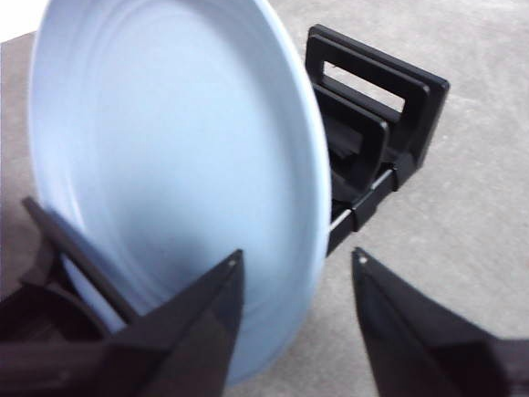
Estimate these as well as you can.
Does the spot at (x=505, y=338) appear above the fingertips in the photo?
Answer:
No.
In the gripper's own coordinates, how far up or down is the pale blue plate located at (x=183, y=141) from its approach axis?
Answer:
Move the gripper 2.3 cm up.
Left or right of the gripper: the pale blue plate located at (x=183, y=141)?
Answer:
I'd say left.
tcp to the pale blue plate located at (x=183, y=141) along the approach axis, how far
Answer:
Roughly 6.3 cm.
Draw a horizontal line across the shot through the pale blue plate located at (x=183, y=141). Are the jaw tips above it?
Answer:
No.
